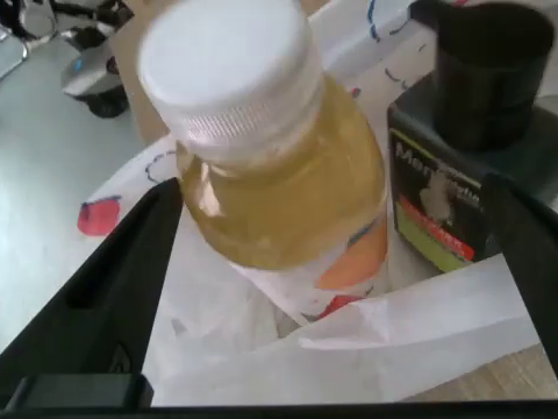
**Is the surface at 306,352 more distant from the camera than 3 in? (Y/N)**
Y

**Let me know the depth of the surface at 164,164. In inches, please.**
8.1 in

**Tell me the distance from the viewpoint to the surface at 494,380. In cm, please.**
18.1 cm

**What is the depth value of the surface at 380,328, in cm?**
13.7 cm

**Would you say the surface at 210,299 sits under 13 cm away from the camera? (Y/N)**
N

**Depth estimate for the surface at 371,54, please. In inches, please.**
7.6 in

